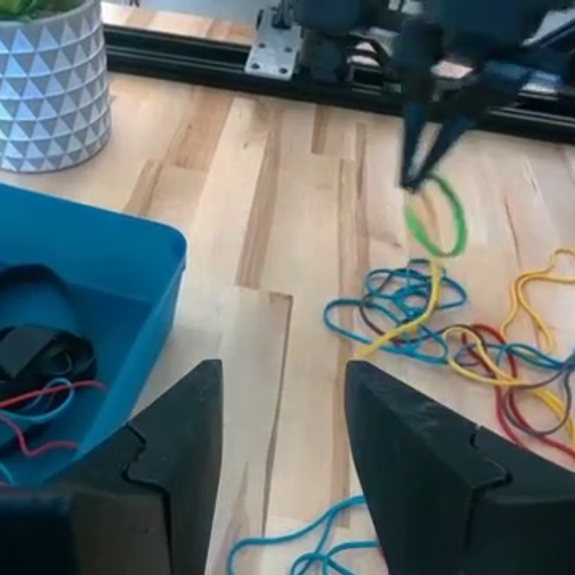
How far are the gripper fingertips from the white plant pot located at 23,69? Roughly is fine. 36 cm.
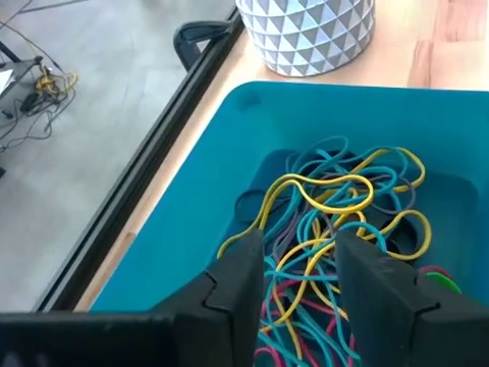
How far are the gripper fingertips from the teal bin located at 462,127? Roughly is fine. 15 cm.
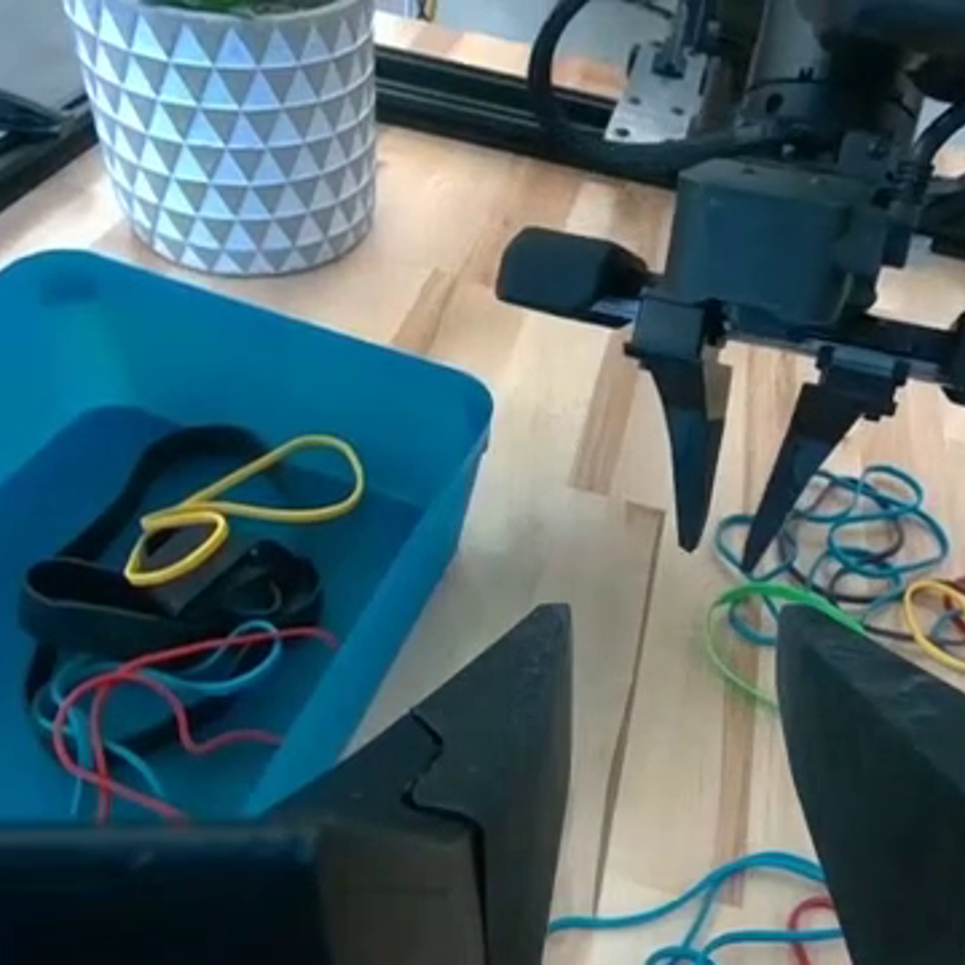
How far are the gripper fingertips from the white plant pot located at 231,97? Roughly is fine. 36 cm.
